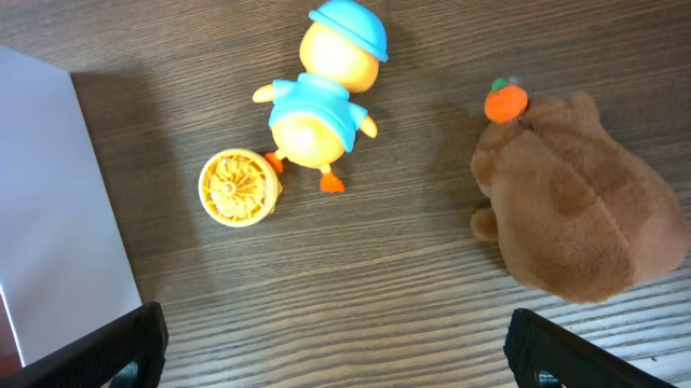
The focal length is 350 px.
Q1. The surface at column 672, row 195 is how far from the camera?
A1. about 16.5 centimetres

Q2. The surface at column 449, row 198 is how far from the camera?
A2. about 24.3 centimetres

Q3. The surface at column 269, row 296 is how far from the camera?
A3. about 25.2 centimetres

